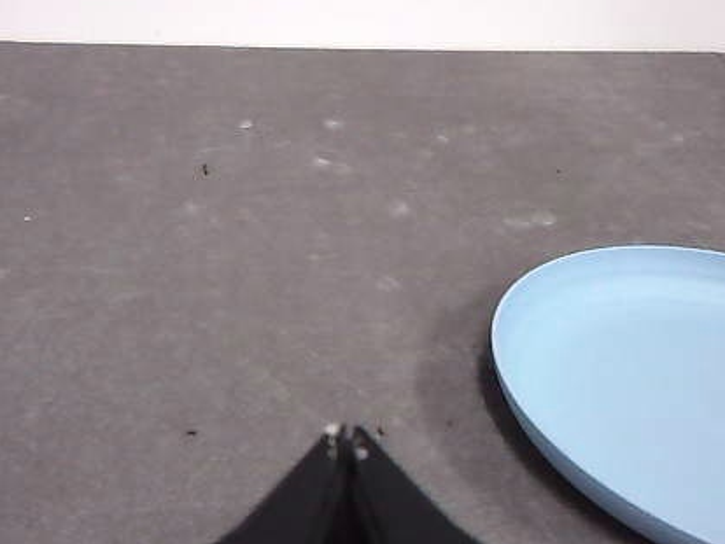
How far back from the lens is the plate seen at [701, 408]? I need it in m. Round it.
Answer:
0.33 metres.
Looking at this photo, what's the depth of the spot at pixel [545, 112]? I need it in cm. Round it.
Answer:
64 centimetres.
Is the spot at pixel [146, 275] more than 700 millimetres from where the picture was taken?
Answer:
No.
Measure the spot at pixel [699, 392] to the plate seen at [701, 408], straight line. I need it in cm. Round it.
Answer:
1 centimetre.
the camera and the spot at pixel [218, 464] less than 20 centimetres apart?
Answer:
No.
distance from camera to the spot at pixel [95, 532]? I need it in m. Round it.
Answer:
0.26 metres.
